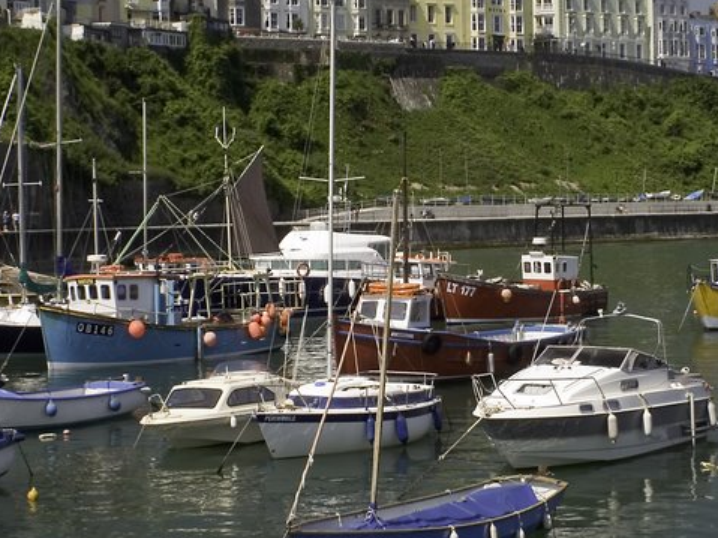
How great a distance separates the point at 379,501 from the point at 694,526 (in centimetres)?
537

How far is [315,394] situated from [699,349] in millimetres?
21673

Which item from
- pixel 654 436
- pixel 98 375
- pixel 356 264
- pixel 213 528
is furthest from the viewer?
pixel 356 264

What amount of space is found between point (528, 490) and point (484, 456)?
6.79 m

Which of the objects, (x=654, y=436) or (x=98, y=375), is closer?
(x=654, y=436)

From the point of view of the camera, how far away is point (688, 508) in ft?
89.5

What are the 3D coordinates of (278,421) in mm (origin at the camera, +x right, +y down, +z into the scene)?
(-1587, 3006, 31503)

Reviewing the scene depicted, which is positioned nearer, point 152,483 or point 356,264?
point 152,483

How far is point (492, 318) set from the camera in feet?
184

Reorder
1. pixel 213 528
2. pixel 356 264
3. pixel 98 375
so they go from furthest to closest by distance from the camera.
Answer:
pixel 356 264 > pixel 98 375 > pixel 213 528

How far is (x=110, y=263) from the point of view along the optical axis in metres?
69.0

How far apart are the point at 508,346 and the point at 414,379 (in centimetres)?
367

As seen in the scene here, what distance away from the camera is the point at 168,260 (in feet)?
237

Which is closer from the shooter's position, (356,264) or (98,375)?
(98,375)

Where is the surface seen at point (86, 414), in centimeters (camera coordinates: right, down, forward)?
(-620, 331, 3664)

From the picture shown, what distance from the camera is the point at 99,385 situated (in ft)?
124

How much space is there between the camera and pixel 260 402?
33.6 metres

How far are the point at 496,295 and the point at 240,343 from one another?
11256 millimetres

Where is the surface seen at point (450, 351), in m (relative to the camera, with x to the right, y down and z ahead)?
(2.37, 2.13, 41.14)

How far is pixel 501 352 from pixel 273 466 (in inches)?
470

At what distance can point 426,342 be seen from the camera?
133ft

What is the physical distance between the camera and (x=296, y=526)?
71.4ft

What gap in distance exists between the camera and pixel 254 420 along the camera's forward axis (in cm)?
3237
